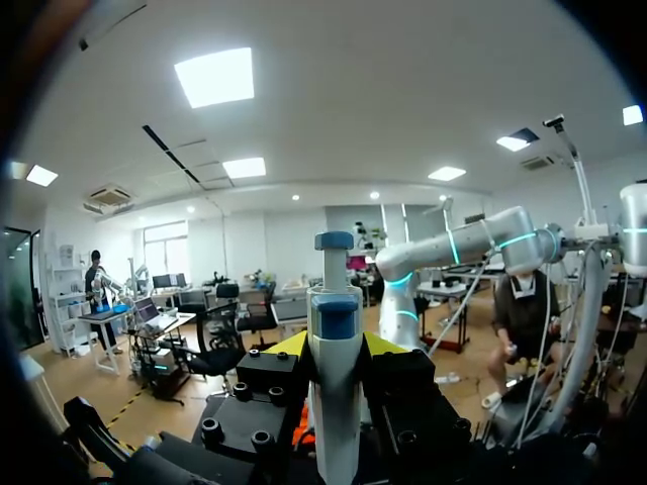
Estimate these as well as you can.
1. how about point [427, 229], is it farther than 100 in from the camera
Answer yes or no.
yes
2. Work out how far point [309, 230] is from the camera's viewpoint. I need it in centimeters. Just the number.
537.4
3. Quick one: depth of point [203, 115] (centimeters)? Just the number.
143.4
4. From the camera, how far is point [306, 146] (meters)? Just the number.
2.531
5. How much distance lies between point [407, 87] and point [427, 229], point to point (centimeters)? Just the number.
532.3
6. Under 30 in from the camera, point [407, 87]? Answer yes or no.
no
